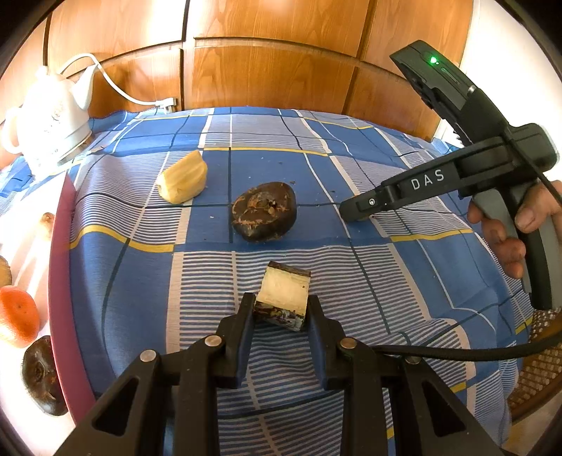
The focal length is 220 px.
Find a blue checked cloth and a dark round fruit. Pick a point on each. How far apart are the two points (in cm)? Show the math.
Blue checked cloth: at (351, 281), depth ≈ 14.5 cm
Dark round fruit: at (263, 210), depth ≈ 14.1 cm
Offset across the image ≈ 7.7 cm
Depth offset = 14.5 - 14.1 = 0.4 cm
Distance = √(offset across the image² + depth offset²) = √(7.7² + 0.4²) = 7.7 cm
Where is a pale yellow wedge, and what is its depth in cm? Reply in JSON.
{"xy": [183, 177], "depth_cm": 15.9}
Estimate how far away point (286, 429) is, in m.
0.07
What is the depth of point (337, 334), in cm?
8.5
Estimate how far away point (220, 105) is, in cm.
39.1
